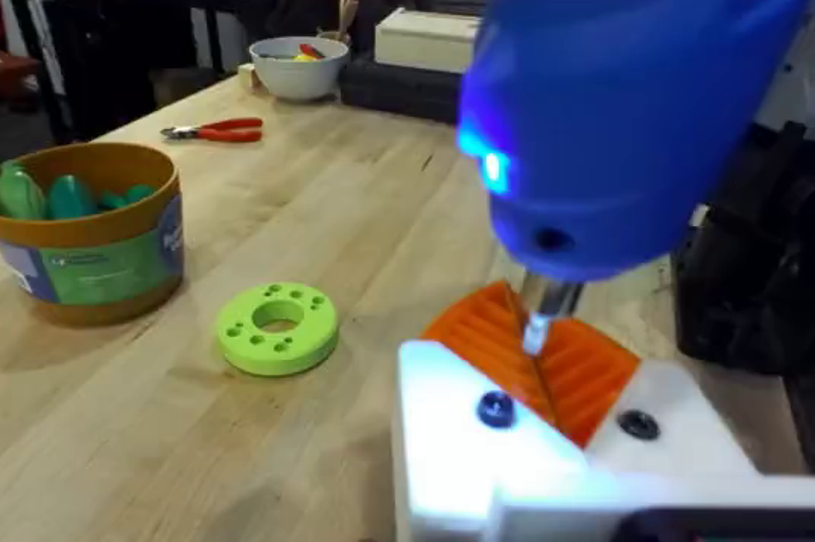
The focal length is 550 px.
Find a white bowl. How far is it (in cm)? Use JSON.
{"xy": [297, 64], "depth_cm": 80.0}
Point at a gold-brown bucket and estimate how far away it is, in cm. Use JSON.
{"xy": [82, 223], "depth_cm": 36.5}
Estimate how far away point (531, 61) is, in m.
0.076
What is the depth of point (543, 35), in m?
0.074
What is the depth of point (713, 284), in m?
0.446
